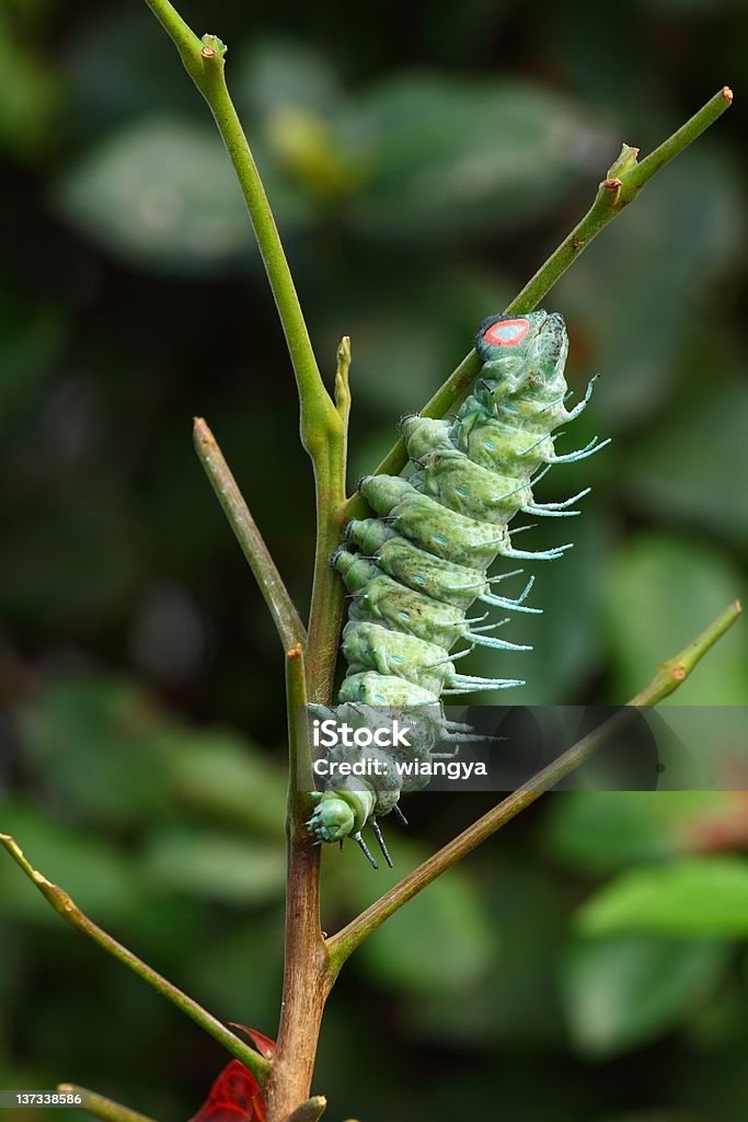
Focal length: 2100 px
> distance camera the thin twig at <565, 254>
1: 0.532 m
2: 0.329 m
2
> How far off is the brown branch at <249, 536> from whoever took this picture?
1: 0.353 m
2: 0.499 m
1
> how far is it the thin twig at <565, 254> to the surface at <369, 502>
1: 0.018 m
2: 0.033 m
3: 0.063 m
3
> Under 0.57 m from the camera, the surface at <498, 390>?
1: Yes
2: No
1
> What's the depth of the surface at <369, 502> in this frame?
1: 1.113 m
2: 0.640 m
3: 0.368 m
3
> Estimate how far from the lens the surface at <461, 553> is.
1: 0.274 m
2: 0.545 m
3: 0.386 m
3
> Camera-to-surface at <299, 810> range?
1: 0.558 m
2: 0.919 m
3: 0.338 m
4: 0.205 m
3
